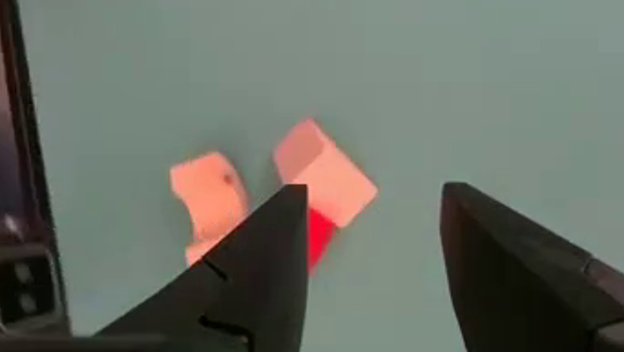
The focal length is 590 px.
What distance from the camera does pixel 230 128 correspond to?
0.348 meters

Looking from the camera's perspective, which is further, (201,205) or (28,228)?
(28,228)

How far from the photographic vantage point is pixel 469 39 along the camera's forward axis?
0.306 m

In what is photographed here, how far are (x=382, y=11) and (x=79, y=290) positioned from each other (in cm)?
25.0

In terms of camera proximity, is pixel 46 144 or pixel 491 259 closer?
pixel 491 259

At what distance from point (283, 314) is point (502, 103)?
25.0cm

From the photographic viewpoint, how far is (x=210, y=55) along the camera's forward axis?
353 mm

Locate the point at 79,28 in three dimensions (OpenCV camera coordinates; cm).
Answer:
(-15.1, -9.6, 38.3)

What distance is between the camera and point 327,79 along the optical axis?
33.0 centimetres

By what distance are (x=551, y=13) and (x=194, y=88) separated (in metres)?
0.206

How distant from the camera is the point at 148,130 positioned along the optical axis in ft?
1.199

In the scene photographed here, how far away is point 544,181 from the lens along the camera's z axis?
0.964 feet

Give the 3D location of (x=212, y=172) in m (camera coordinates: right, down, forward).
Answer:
(-0.054, -0.003, 0.327)

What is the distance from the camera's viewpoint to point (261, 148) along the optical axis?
13.45 inches

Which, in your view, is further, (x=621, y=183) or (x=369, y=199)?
(x=369, y=199)

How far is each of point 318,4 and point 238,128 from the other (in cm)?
8.5

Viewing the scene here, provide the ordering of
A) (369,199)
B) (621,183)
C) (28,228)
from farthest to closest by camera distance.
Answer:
(28,228), (369,199), (621,183)

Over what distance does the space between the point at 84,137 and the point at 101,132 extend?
0.041 feet

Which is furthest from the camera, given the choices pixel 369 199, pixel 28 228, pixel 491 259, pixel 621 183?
pixel 28 228

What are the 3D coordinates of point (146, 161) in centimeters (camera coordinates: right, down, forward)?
(-10.0, -1.0, 36.6)

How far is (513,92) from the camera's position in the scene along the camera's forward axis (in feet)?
0.980

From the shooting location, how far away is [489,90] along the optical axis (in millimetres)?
303

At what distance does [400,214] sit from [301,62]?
10.1 cm
